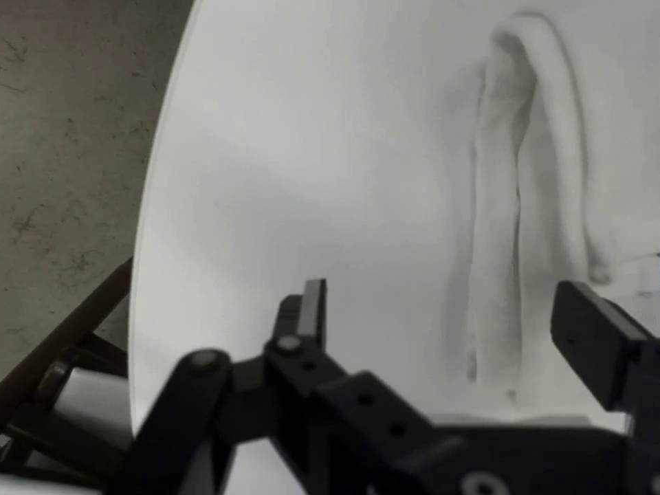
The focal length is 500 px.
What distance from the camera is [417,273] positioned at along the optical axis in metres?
0.209

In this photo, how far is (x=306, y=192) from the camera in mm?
200

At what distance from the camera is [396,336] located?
8.60 inches

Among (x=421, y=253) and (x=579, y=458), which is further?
(x=421, y=253)

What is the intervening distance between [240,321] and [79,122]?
881 millimetres

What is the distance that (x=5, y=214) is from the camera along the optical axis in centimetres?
100.9

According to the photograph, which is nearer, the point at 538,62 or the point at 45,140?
the point at 538,62

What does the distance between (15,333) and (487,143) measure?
1.172m

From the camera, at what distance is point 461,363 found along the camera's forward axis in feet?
0.726

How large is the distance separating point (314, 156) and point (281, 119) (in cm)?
1.9

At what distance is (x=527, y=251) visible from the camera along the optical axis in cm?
20.0

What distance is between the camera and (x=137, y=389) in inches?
9.16

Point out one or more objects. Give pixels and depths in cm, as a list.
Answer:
- cloth (634, 138): 18.4 cm

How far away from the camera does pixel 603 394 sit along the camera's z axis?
0.134 m

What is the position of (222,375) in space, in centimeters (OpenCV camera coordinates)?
(-2.3, 2.7, 10.7)

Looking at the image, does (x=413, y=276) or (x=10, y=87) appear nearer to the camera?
(x=413, y=276)

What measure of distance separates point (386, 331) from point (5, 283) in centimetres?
108.3

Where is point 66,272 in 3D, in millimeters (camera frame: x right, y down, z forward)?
(-532, 51, 1037)
